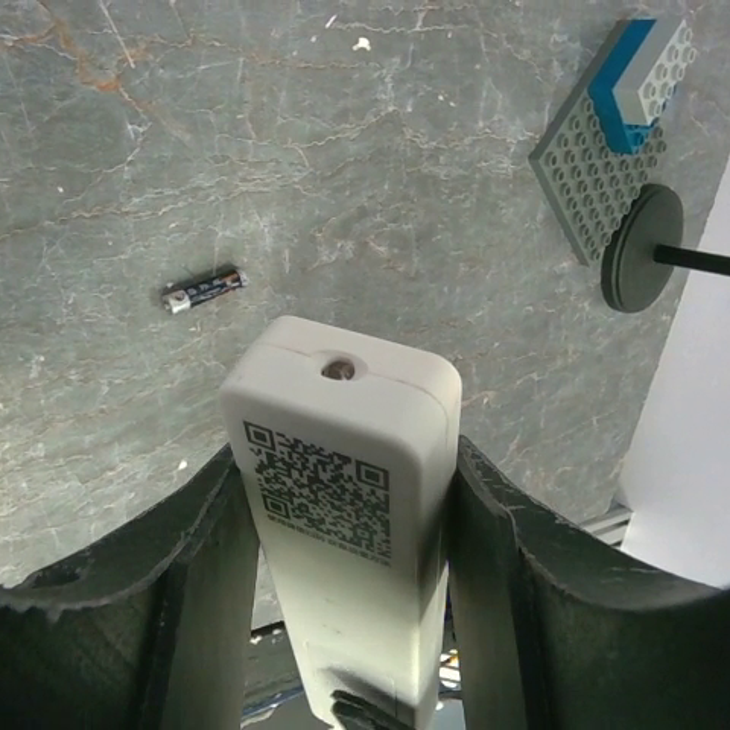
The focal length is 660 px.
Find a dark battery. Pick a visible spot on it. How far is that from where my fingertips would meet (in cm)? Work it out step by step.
Where the fingertips would meet: at (353, 452), depth ≈ 14.9 cm
Dark battery: at (207, 288), depth ≈ 30.6 cm
Forward = object depth - fingertip depth = 30.6 - 14.9 = 15.7 cm
Right of the fingertips ≈ -7.0 cm
Down from the fingertips ≈ -5.6 cm
Straight-line distance = sqrt(forward^2 + right^2 + down^2) = sqrt(15.7^2 + (-7.0)^2 + (-5.6)^2) = 18.1 cm
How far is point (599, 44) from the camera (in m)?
0.457
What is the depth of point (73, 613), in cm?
4.9
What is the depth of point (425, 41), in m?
0.354
